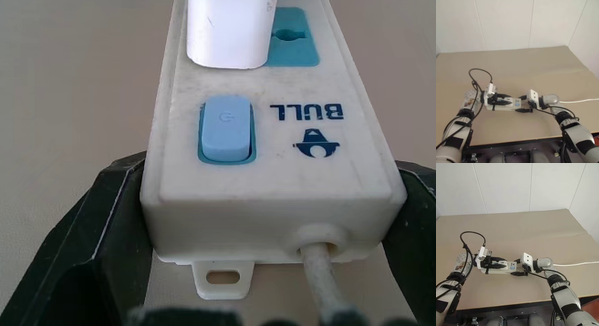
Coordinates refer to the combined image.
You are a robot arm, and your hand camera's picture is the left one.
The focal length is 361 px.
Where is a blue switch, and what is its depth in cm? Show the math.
Position in the image: (225, 128)
Opposite edges: (199, 129), (253, 129)
Span in pixels = 253 - 199 = 54 px
True span: about 1.2 cm
Distance from the camera = focal length * true span / span in pixels = 361 * 1.2 / 54 = 8.0 cm
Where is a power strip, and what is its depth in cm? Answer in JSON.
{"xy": [271, 149], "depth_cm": 8.1}
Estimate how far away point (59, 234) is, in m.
0.06
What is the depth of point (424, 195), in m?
0.07
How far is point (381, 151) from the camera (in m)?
0.08
